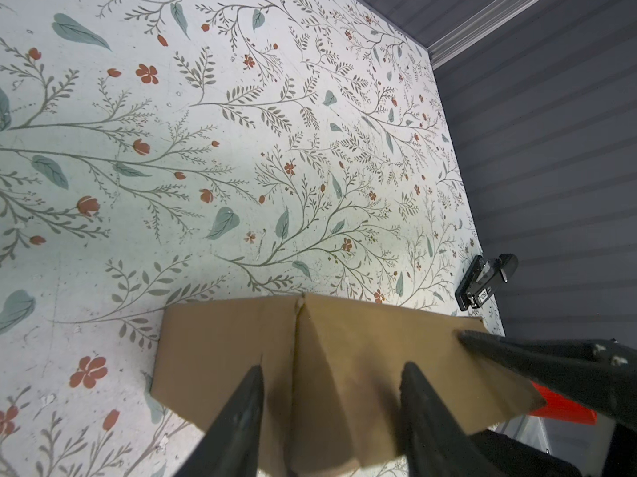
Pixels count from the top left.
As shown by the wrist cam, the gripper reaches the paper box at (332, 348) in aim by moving up.
